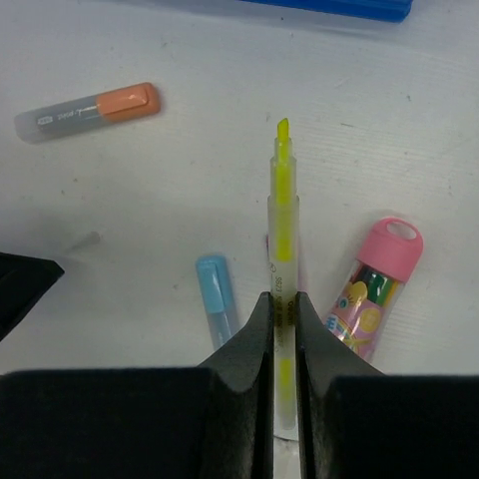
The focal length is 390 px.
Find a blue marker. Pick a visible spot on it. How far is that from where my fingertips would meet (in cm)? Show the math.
Where the fingertips would meet: pixel (286, 293), depth: about 14.9 cm
Blue marker: pixel (216, 294), depth: about 31.5 cm
Ahead = object depth - fingertip depth = 31.5 - 14.9 = 16.6 cm
Right of the fingertips: about -5.8 cm
Down from the fingertips: about 2.2 cm
Distance = sqrt(ahead^2 + right^2 + down^2) = sqrt(16.6^2 + (-5.8)^2 + 2.2^2) = 17.7 cm
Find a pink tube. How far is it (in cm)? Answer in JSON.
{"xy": [374, 288], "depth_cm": 28.3}
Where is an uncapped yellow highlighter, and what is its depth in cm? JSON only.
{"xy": [282, 230], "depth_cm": 12.6}
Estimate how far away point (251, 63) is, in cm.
30.9
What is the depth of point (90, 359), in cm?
34.4
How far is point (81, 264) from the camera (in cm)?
33.4
